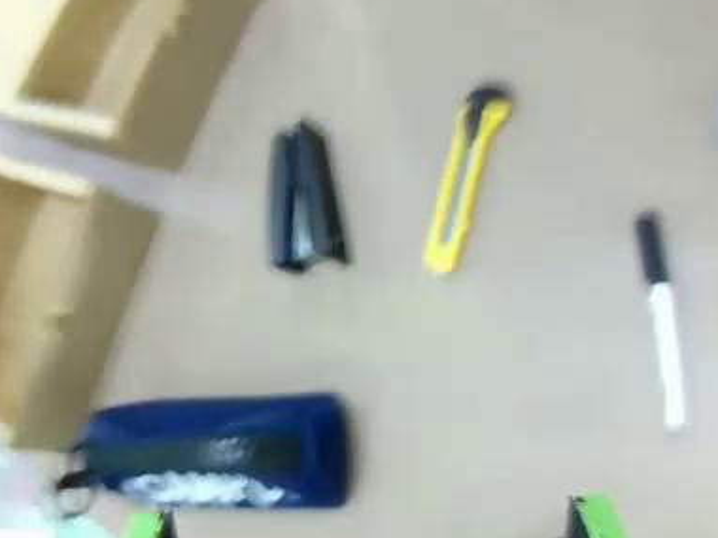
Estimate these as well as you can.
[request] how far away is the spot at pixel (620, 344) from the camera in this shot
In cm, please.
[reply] 41.2
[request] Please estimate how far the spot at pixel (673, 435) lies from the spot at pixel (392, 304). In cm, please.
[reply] 21.3
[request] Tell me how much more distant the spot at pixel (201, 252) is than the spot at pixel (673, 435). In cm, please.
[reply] 20.1
